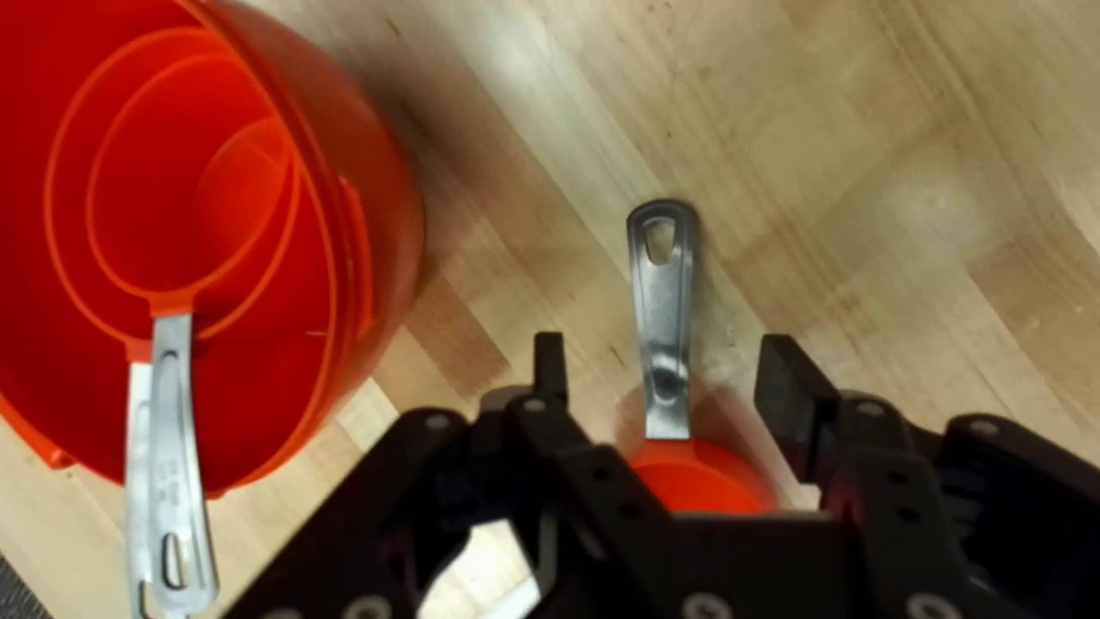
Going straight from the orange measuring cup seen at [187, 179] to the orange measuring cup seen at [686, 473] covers 19 centimetres.
